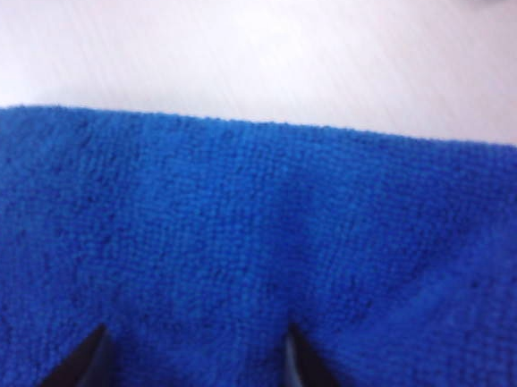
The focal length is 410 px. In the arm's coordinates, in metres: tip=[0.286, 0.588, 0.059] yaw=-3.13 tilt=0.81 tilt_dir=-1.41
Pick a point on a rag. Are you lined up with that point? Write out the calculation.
Rag: pixel (231, 227)
Spot straight below the gripper: (202, 327)
Error right in the image ≈ 0.007 m
Error up in the image ≈ 0.024 m
Image right, in the arm's axes = (cos(yaw), sin(yaw)) = (cos(-3.13), sin(-3.13)) = (-1.000, -0.012)
Image up, in the arm's axes = (-sin(yaw), cos(yaw)) = (0.012, -1.000)
Move = error right × image right + error up × image up = 0.007 × (-1.000, -0.012) + 0.024 × (0.012, -1.000) = (-0.007, -0.024) m
Goal = tip + move = (0.286, 0.588) + (-0.007, -0.024) = (0.279, 0.564) m
Length of the move = √((-0.007)² + (-0.024)²) = 0.025 m
Lined up (within 0.02 m)? 0.025 ≥ 0.02, so no
